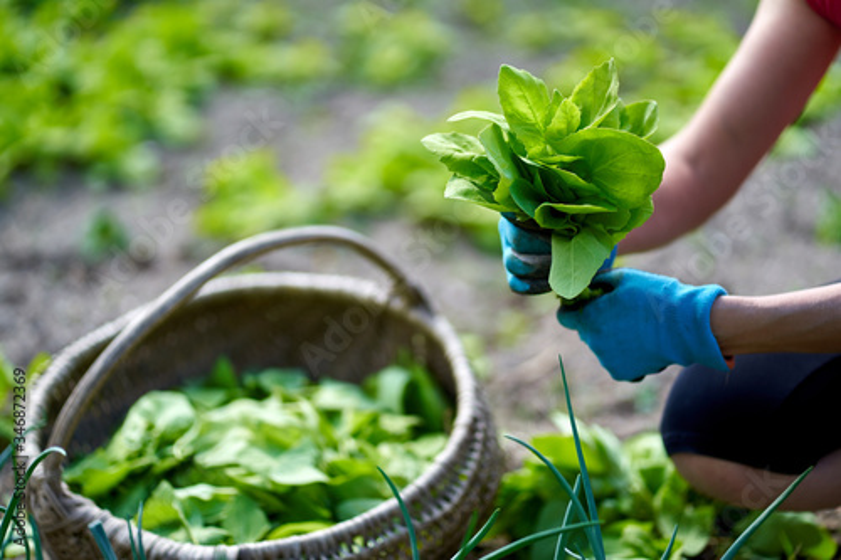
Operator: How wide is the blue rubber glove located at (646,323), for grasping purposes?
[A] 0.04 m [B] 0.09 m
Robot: B
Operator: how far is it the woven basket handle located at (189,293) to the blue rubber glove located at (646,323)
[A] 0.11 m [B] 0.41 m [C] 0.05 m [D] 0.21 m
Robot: B
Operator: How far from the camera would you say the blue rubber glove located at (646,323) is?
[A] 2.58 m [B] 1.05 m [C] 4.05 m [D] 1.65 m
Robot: B
